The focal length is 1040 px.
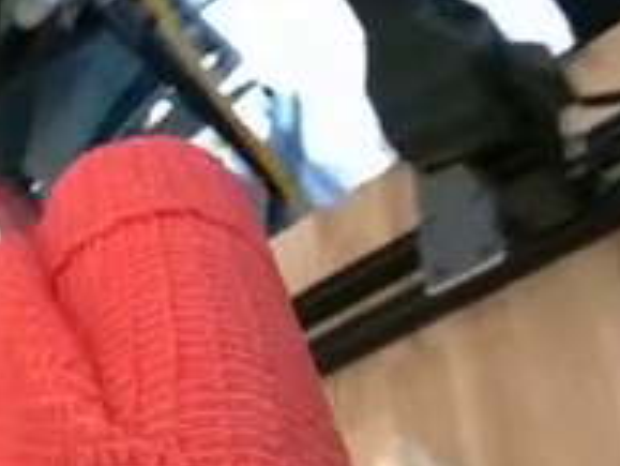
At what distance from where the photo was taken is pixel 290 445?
98 mm

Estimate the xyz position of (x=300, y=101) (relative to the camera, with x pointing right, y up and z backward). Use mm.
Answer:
(-40, 344, -2907)

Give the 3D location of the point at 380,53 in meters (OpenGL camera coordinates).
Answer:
(0.033, 0.094, -0.601)

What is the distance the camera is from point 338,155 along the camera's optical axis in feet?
8.548

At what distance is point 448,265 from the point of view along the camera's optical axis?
725mm

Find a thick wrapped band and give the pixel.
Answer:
(187,367)

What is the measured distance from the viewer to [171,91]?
2.680 meters

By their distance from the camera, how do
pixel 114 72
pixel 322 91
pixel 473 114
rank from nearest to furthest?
pixel 473 114
pixel 114 72
pixel 322 91

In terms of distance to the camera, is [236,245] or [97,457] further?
[236,245]

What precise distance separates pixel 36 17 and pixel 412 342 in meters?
1.449

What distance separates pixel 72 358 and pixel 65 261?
0.72 inches

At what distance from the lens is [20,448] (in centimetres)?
10.5

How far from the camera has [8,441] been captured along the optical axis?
107 mm

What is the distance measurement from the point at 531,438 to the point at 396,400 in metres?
0.106

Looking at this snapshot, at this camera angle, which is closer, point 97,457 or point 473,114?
point 97,457

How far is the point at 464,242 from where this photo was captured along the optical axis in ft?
2.394

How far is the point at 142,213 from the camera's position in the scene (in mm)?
128

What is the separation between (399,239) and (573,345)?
0.173 meters
